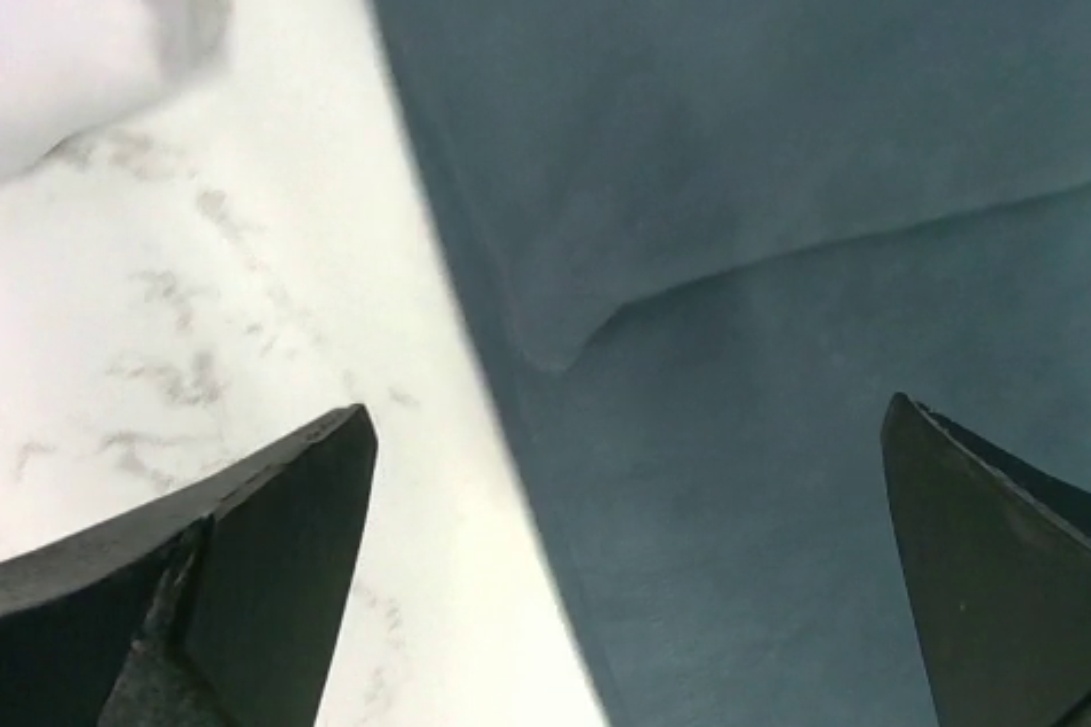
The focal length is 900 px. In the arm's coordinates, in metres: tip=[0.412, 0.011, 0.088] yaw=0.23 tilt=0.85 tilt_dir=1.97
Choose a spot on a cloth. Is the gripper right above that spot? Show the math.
Cloth: pixel (1066, 76)
Where the gripper would land: (683, 377)
Gap right in the image ≈ 0.087 m
Gap up in the image ≈ 0.069 m
Image right, in the arm's axes = (cos(yaw), sin(yaw)) = (cos(0.23), sin(0.23)) = (0.974, 0.228)
Image up, in the arm's axes = (-sin(yaw), cos(yaw)) = (-0.228, 0.974)
Move = gap right × image right + gap up × image up = 0.087 × (0.974, 0.228) + 0.069 × (-0.228, 0.974) = (0.069, 0.087) m
Target = tip + move = (0.412, 0.011) + (0.069, 0.087) = (0.481, 0.098) m
Length of the move = √(0.069² + 0.087²) = 0.111 m
Lined up (within 0.02 m)? 0.111 ≥ 0.02, so no
